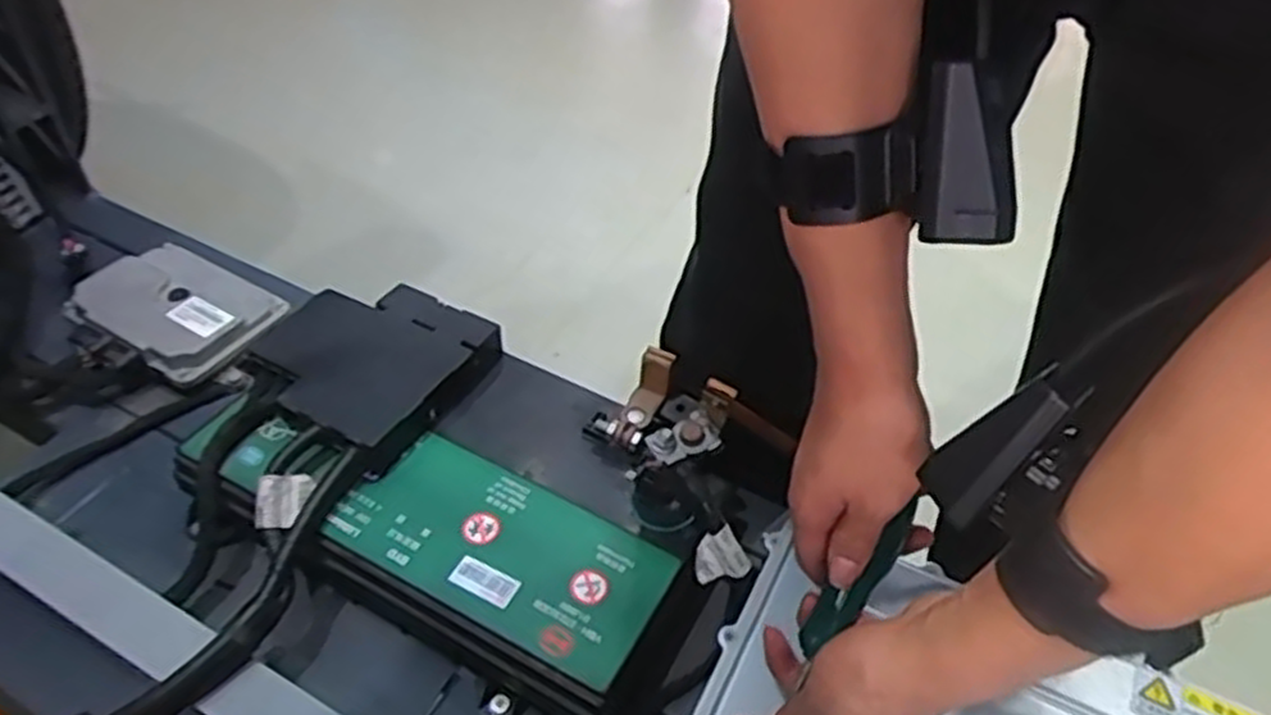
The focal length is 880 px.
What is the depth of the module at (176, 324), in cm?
76.3
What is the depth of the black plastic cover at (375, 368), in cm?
66.2
